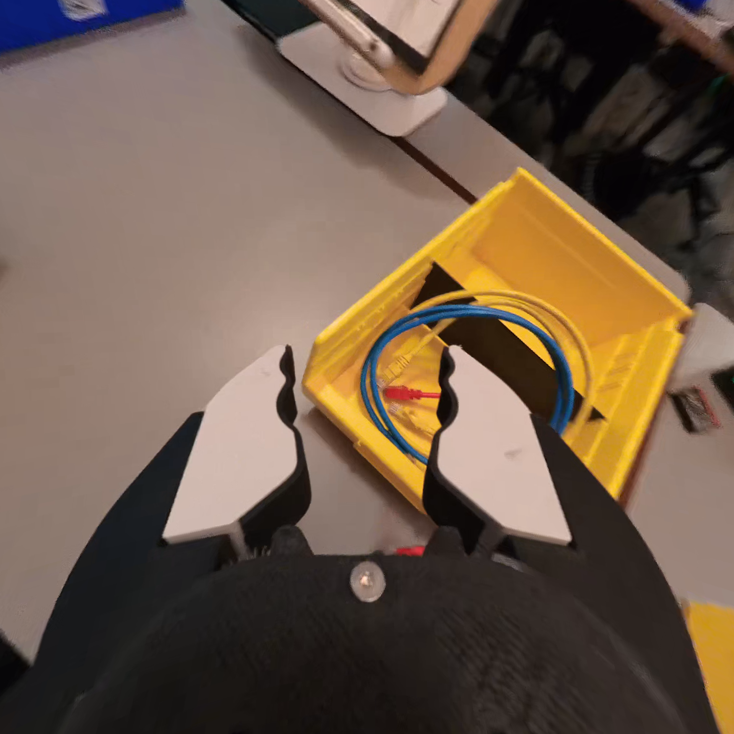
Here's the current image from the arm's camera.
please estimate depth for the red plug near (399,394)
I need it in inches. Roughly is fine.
11 inches

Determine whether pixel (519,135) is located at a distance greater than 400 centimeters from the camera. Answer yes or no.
no

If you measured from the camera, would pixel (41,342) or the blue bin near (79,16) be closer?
pixel (41,342)

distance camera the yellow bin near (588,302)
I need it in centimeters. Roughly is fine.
34 centimeters

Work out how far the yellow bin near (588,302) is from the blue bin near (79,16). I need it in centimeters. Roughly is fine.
66 centimeters

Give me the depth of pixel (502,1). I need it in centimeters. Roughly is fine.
190 centimeters

